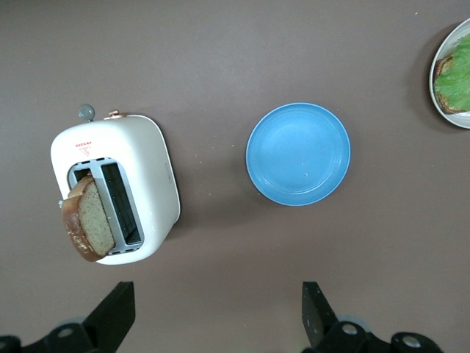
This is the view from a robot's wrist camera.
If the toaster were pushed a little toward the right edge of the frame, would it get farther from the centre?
no
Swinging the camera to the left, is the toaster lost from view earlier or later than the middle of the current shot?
later
